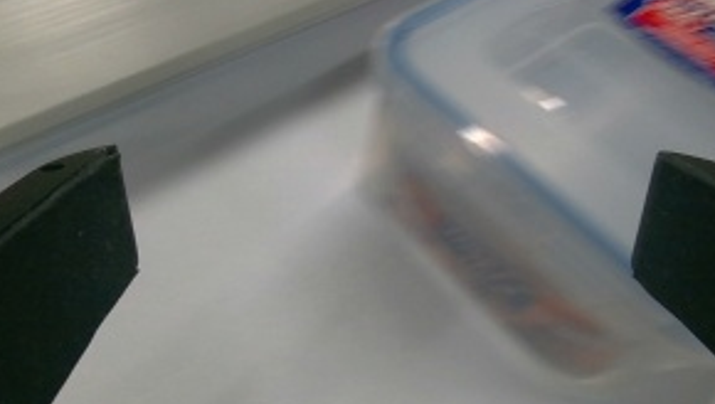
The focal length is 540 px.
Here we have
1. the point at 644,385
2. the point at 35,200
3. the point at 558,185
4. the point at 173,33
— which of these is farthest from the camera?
the point at 173,33

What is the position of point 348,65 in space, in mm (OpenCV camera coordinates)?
(-4, -62, 242)

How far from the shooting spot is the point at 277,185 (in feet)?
0.655

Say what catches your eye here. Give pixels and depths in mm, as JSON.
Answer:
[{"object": "box", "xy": [615, 134], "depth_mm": 143}]

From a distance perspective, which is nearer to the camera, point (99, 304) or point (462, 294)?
point (99, 304)

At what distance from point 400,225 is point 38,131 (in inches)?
5.25

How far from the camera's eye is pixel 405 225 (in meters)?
0.197

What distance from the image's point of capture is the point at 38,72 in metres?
0.191

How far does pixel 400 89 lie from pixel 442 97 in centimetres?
1.2

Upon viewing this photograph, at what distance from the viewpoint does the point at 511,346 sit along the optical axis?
0.180m

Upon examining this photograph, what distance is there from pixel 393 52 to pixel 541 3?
0.058 meters

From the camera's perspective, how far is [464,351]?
17.7 cm

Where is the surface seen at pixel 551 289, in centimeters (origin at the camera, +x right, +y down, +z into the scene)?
(5.3, 2.4, 14.7)

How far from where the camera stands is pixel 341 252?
0.189 metres

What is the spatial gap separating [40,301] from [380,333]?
12.0 cm

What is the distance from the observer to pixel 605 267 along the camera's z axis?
0.412 feet

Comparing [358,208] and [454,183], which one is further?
[358,208]

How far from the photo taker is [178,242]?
0.590 ft
